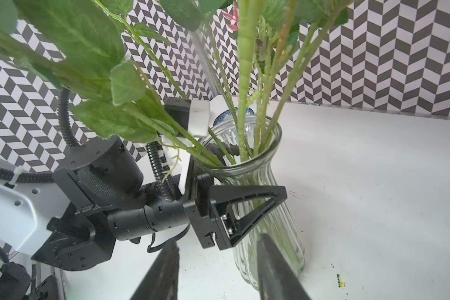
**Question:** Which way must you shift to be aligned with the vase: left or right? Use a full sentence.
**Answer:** With the gripper as reference, the vase sits to the right.

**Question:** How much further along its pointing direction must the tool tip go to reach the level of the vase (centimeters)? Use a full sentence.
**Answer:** Only counting the approach direction, the vase is forward of the fingertip plane by 9.8 centimetres.

